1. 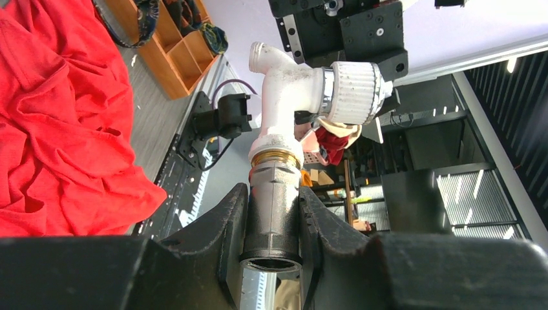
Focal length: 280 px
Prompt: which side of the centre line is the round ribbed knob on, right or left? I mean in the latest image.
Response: Right

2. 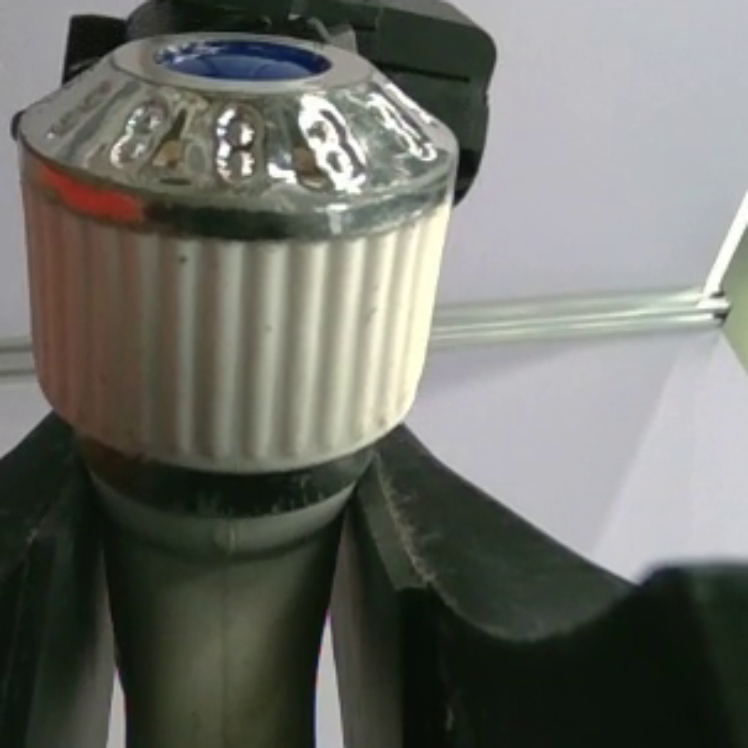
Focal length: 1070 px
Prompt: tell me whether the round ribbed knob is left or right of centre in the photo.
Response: Left

